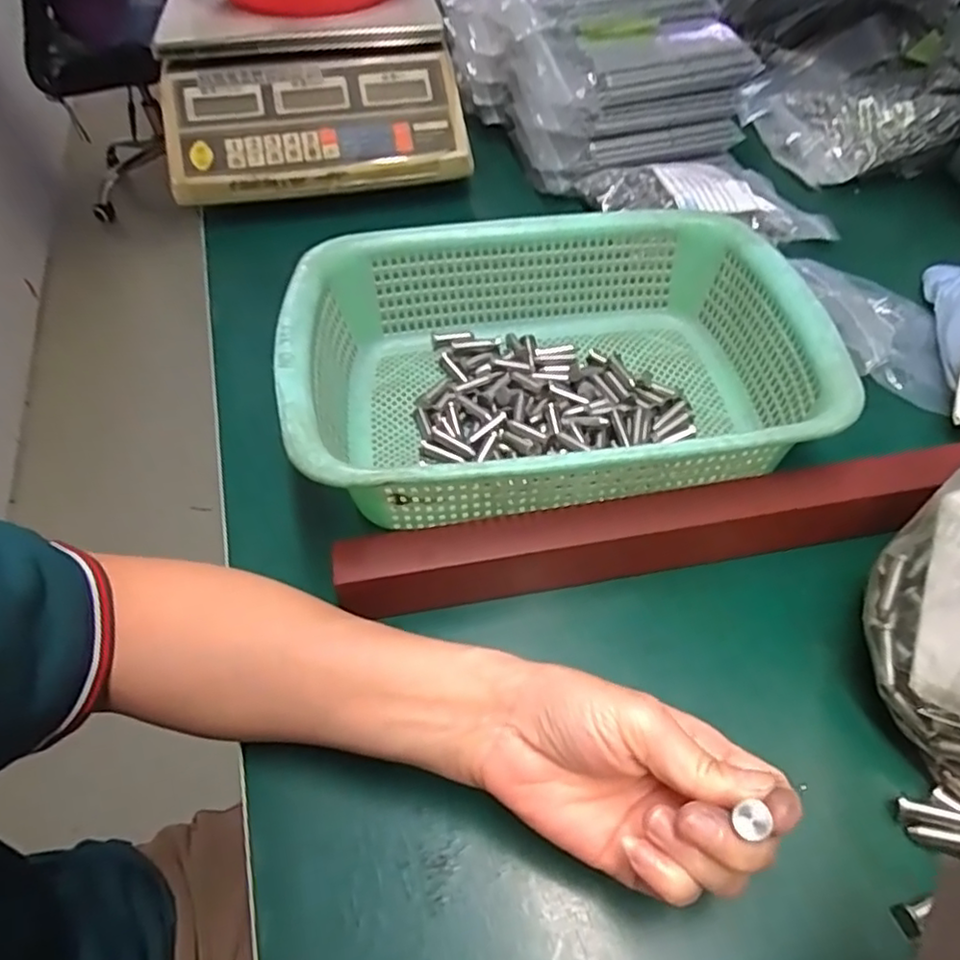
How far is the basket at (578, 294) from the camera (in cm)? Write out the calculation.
Edges: (274, 394), (834, 327)
Physical size ≈ 33.9 cm
Size in pixels = √((834 − 274)² + (394 − 327)²) = 564 px
Focal length ≈ 650 px
Depth = focal length × physical size / size in pixels = 650 × 33.9 / 564 = 39.1 cm
